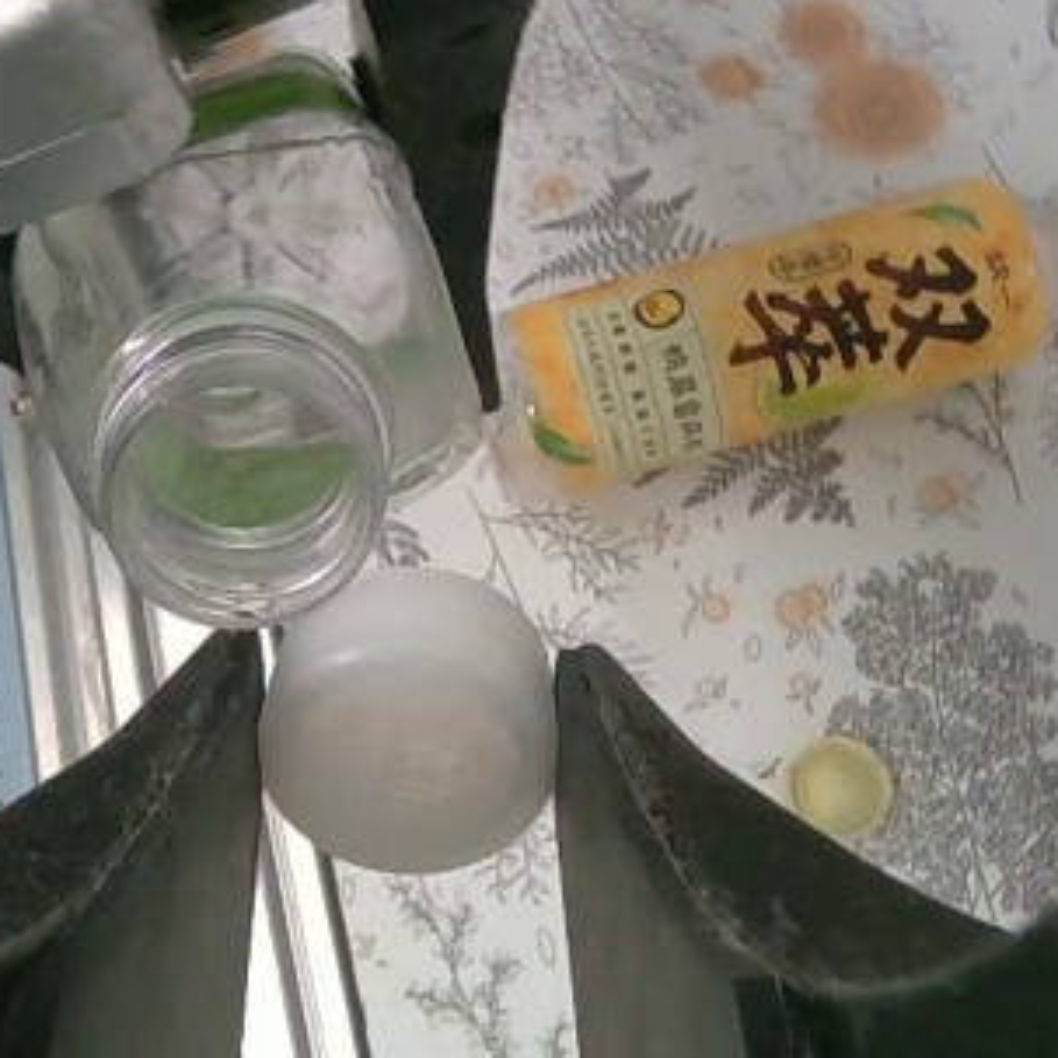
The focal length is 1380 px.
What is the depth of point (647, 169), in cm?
51.1
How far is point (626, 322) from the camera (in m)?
0.416
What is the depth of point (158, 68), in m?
0.123
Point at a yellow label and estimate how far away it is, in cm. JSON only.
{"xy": [906, 298], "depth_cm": 40.5}
